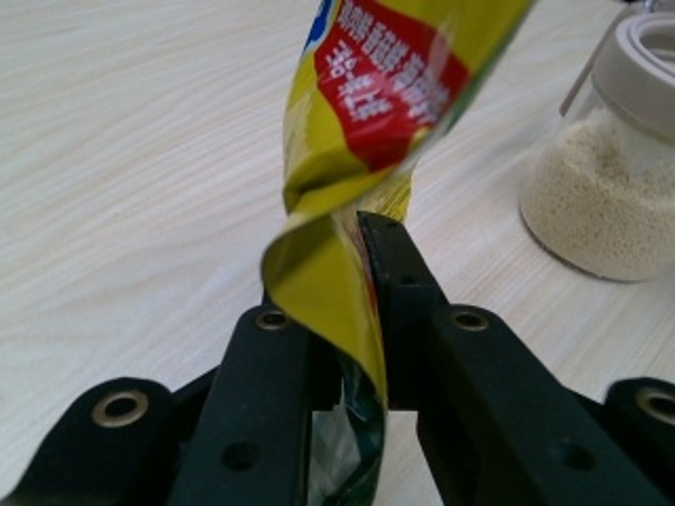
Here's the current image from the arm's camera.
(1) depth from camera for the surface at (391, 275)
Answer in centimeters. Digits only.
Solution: 8.3
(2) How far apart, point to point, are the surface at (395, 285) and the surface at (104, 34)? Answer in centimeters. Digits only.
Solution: 35.1
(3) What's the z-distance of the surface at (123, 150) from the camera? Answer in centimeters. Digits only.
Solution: 24.9
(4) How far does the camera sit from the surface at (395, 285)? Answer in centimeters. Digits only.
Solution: 8.0
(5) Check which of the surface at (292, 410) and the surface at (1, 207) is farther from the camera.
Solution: surface at (1, 207)
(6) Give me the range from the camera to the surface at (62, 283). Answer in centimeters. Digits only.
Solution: 19.0
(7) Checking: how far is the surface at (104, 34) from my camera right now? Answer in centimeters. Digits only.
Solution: 32.9
